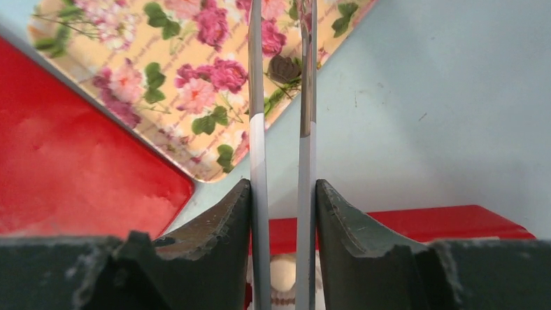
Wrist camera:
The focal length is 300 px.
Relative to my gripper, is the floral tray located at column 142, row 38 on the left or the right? left
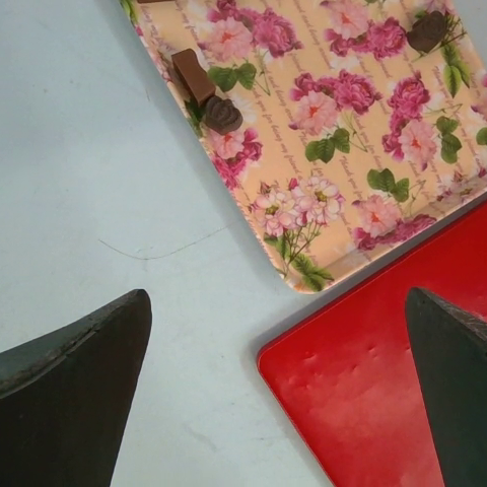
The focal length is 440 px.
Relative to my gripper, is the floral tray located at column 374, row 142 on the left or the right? right
